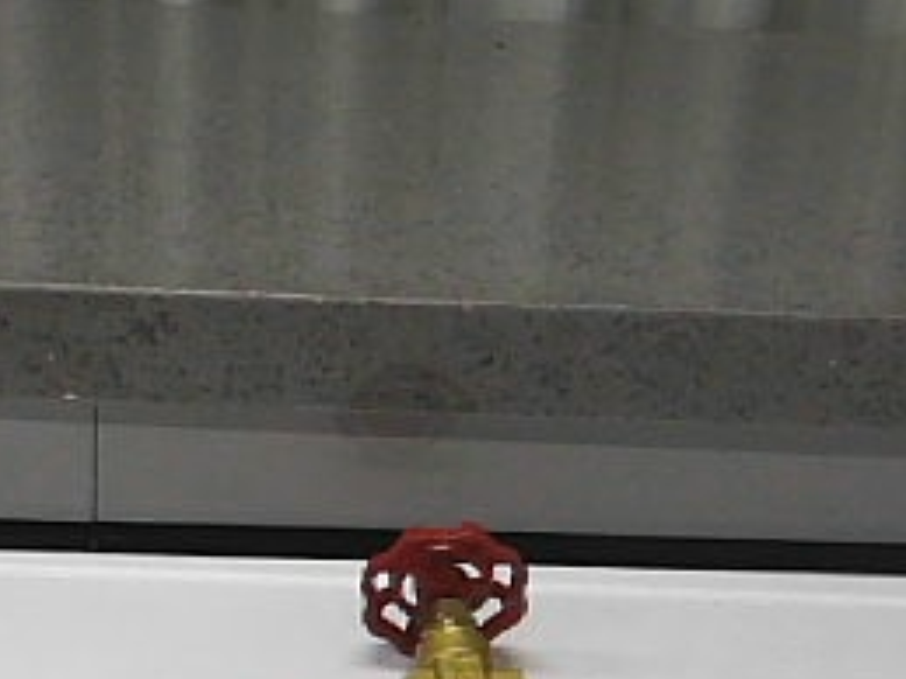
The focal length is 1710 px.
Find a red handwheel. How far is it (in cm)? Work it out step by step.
Location: (439, 565)
Edge pixels: (365, 597), (524, 576)
Apparent size = sqrt((524 - 365)^2 + (597 - 576)^2) = 160 px
True size ≈ 5.0 cm
Depth = focal length * true size / apparent size = 1710 * 5.0 / 160 = 53.4 cm
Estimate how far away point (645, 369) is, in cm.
58.0
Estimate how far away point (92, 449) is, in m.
0.597
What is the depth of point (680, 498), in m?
0.612
